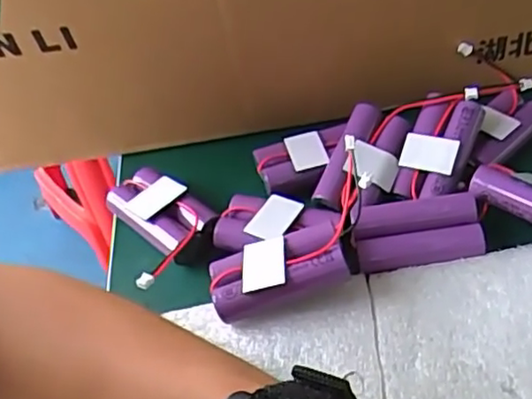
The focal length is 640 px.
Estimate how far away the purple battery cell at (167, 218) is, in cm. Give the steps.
Edge pixels: (119, 184), (209, 252)
Physical size ≈ 6.4 cm
Size in the image = √((209 - 119)² + (252 - 184)²) = 113 px
Distance from the camera = focal length · physical size / size in the image = 640 · 6.4 / 113 = 36.2 cm
